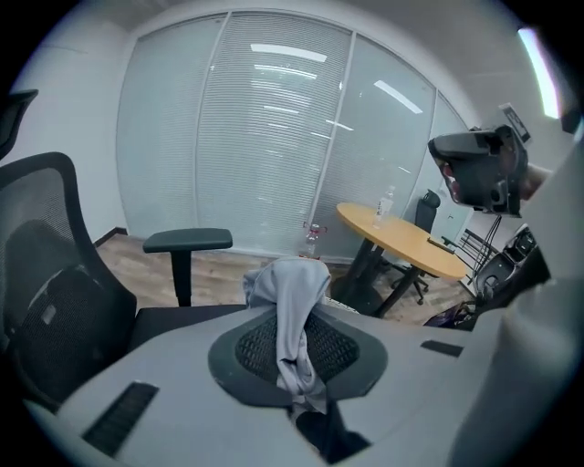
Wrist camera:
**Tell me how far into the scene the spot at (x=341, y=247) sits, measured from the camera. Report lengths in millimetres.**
1504 mm

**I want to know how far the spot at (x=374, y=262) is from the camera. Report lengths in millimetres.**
1245 mm

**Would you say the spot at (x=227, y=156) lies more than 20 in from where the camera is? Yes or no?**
yes

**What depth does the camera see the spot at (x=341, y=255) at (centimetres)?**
156.6 cm

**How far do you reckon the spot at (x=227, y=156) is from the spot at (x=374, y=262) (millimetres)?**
1648 mm

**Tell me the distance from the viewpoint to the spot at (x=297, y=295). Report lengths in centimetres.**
9.6 cm

